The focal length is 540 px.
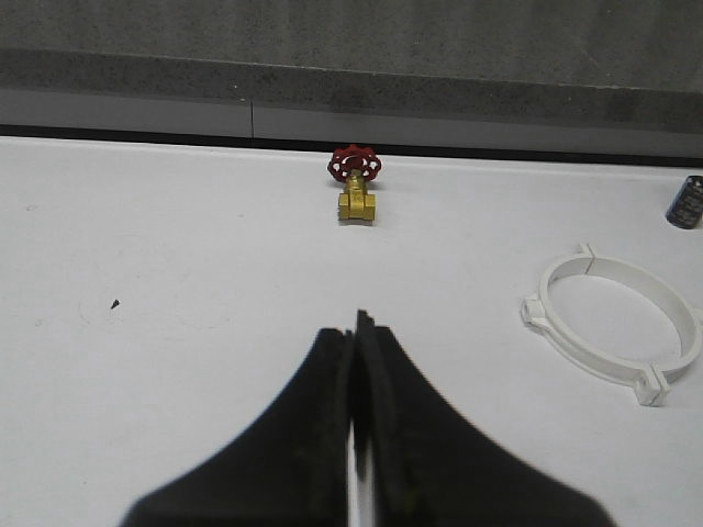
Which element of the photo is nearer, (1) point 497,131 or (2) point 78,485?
(2) point 78,485

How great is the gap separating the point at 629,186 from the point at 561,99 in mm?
127

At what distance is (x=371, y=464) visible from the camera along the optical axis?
3.32 inches

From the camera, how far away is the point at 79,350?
0.375 metres

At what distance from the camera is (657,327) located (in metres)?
0.436

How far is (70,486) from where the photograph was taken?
1.005ft

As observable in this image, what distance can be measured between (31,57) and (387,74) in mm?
337

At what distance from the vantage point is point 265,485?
2.44 inches

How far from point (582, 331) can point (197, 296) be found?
30.3 cm

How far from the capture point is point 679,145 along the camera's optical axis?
1.995 feet

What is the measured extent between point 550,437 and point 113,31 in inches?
20.86

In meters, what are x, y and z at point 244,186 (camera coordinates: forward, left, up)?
(0.534, 0.107, 0.053)

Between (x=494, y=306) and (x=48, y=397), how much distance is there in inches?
12.83

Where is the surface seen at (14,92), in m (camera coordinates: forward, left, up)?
(0.539, 0.335, 0.145)

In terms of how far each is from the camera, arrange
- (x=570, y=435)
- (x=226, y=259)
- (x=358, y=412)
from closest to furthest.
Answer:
(x=358, y=412) → (x=570, y=435) → (x=226, y=259)

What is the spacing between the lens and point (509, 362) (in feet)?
1.304

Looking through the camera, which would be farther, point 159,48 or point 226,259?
point 159,48

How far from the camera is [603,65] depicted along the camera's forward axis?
581 millimetres

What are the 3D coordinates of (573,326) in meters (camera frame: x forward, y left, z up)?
(0.429, -0.175, -0.069)

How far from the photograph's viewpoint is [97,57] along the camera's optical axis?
0.513m

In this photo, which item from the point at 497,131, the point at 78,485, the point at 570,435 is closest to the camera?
the point at 78,485

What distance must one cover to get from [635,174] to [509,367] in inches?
13.22
